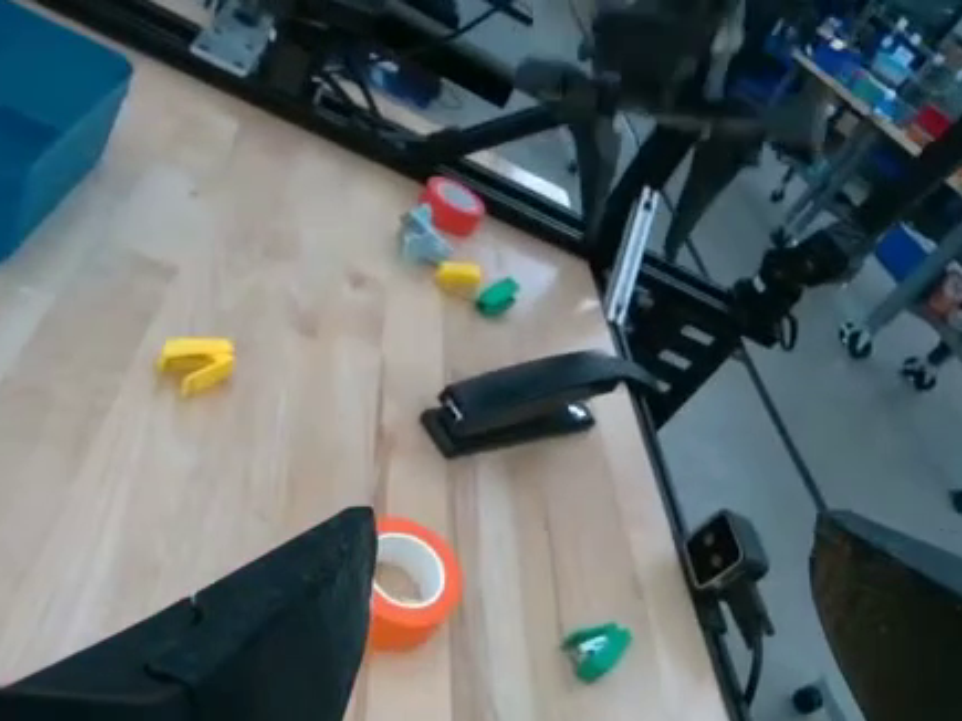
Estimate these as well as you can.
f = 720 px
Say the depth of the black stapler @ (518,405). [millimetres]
about 471 millimetres

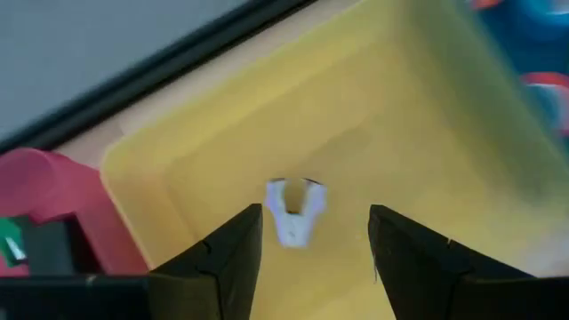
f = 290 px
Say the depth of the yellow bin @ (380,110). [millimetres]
about 233 millimetres

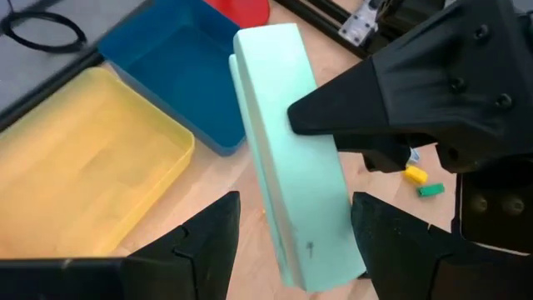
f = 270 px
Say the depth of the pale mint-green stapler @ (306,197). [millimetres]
about 107 millimetres

